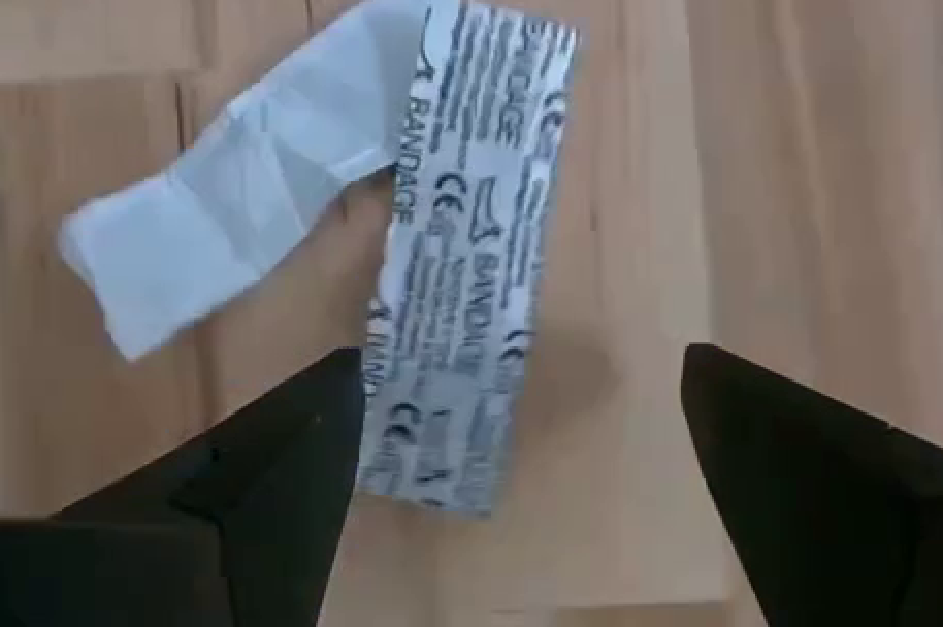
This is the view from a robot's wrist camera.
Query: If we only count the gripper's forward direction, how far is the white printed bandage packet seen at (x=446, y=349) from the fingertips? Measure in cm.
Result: 1.1
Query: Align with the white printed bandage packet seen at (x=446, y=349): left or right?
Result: left
